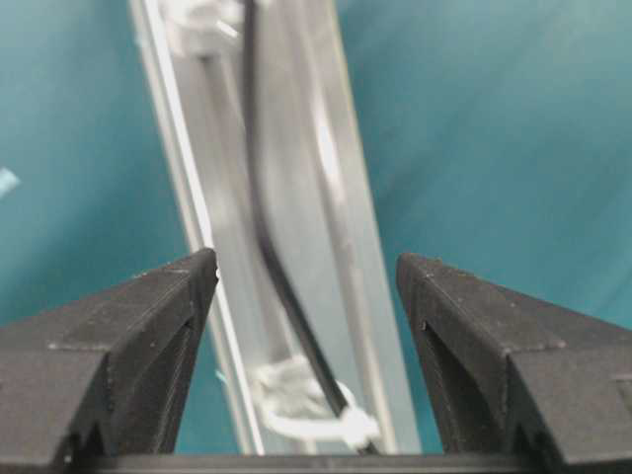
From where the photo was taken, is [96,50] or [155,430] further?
[96,50]

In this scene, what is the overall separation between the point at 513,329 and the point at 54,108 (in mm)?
167

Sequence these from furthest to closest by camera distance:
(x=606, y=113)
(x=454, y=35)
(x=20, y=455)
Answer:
(x=606, y=113) > (x=454, y=35) > (x=20, y=455)

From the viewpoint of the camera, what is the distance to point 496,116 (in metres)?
0.273

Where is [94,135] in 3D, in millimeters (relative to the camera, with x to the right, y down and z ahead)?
(-71, -36, 208)

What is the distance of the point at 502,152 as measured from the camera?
0.275 metres

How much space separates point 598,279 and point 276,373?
0.591 ft

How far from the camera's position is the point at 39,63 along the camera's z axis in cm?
20.1

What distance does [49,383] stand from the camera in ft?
0.244

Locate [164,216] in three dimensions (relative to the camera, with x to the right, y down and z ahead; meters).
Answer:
(-0.050, -0.010, 0.219)

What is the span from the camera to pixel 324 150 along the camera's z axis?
21.3cm

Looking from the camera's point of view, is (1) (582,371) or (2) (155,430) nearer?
(1) (582,371)

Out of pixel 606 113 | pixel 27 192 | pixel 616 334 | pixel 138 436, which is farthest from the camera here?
pixel 606 113

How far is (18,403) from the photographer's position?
71mm

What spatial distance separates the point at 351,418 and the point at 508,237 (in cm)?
13.7

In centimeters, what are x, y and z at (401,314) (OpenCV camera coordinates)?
(3.6, 2.8, 25.9)

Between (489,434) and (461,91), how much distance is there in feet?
0.600

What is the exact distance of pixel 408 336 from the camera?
0.858 ft

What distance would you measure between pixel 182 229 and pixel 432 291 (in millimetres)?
121

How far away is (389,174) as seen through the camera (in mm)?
254

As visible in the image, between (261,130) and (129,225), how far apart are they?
5.5 cm

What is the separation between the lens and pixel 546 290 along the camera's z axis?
29.1 cm

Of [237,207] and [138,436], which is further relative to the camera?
[237,207]
